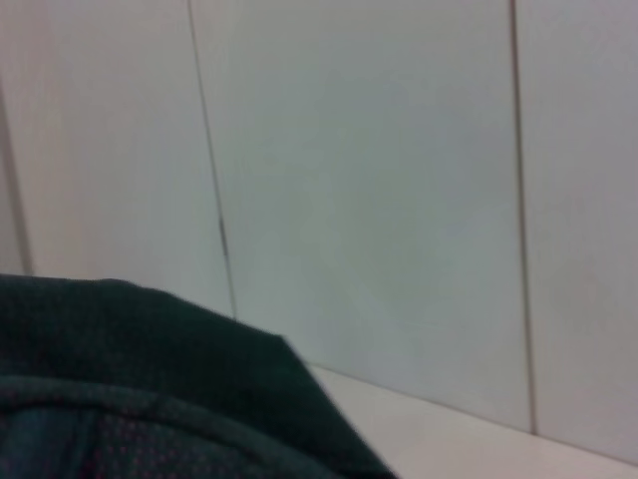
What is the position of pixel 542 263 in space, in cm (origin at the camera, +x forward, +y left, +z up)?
(38.9, -13.9, -1.4)

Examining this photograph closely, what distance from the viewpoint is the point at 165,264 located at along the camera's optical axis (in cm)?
75.3

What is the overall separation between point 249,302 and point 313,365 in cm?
10.4

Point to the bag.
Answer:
(119,398)

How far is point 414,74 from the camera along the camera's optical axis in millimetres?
427

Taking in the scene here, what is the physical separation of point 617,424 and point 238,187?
1.285ft

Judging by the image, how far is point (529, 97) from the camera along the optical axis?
0.371 meters

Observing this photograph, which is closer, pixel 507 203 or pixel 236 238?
pixel 507 203

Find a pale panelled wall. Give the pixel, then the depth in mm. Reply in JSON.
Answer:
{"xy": [379, 180], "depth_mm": 472}

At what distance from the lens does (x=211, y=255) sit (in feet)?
2.216

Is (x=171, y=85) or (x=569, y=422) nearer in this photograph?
(x=569, y=422)

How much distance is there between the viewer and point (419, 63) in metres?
0.422

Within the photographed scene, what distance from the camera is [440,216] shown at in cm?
43.8

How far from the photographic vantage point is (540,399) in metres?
0.416

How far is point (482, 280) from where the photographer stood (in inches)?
16.72

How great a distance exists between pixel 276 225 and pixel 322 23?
0.627 ft

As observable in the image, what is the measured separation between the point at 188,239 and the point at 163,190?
69 millimetres

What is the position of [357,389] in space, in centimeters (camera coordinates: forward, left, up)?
(53.1, -2.8, -13.0)
